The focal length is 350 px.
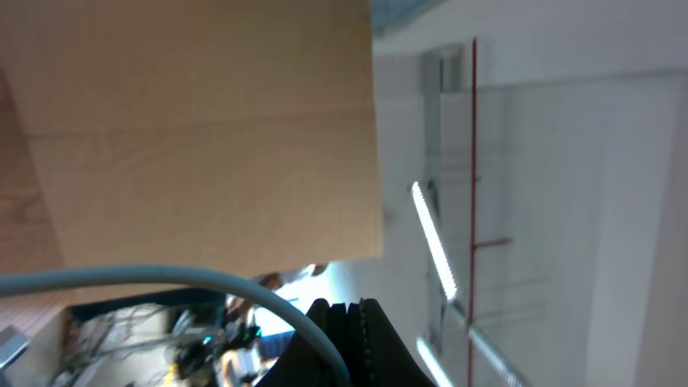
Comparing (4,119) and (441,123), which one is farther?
(441,123)

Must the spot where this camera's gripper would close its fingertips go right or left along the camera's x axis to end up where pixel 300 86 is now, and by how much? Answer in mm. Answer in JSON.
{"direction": "left", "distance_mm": 107}

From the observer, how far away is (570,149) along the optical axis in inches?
104.83

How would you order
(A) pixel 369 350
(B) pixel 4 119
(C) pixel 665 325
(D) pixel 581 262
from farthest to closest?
1. (D) pixel 581 262
2. (C) pixel 665 325
3. (B) pixel 4 119
4. (A) pixel 369 350

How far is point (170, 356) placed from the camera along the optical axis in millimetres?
2587

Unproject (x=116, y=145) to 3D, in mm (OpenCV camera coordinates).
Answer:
(-511, -108, 770)

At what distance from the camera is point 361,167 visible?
903 mm

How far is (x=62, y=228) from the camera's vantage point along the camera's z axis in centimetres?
79.0

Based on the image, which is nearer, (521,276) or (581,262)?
(581,262)

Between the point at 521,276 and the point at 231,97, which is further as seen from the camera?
the point at 521,276

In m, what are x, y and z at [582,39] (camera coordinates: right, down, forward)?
(1.690, -1.113, 2.476)

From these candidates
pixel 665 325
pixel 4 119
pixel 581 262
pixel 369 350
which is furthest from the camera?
pixel 581 262

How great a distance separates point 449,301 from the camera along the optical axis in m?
3.30

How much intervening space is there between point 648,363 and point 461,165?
2.04m

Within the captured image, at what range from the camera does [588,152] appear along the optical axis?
8.364 ft

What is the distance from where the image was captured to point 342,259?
0.96m

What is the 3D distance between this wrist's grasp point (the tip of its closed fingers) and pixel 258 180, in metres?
0.79

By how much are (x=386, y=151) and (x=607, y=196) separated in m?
1.85

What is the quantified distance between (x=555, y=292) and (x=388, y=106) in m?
2.20

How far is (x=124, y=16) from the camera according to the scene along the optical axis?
0.71 m

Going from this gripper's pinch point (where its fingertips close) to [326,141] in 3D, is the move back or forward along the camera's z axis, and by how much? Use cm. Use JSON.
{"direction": "forward", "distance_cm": 77.0}

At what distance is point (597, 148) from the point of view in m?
2.50

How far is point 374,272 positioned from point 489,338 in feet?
4.12

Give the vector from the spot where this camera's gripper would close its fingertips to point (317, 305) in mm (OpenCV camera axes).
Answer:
(-6, -6, -9)

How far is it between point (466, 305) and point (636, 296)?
1471mm

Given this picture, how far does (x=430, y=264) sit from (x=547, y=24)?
8.151 feet

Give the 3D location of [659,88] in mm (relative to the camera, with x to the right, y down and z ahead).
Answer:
(1950, -659, 2153)
